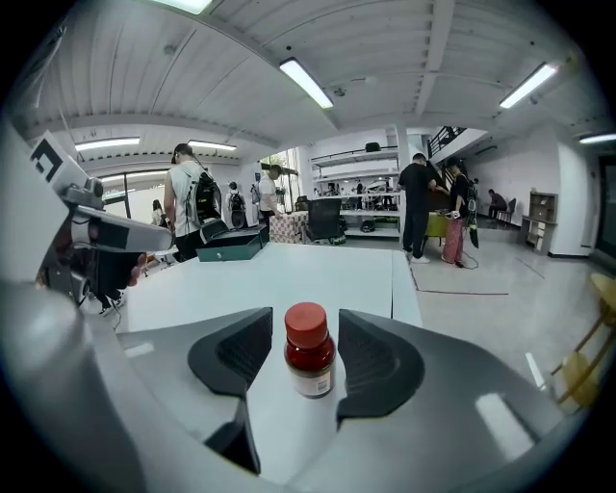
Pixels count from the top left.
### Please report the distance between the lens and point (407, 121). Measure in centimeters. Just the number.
231.3

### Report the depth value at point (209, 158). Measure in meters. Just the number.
3.915

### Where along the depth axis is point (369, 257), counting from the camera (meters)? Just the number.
0.432

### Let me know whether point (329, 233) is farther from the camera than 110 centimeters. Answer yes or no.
yes

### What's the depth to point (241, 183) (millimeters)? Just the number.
5063

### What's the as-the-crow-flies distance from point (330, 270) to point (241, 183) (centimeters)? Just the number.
579.3

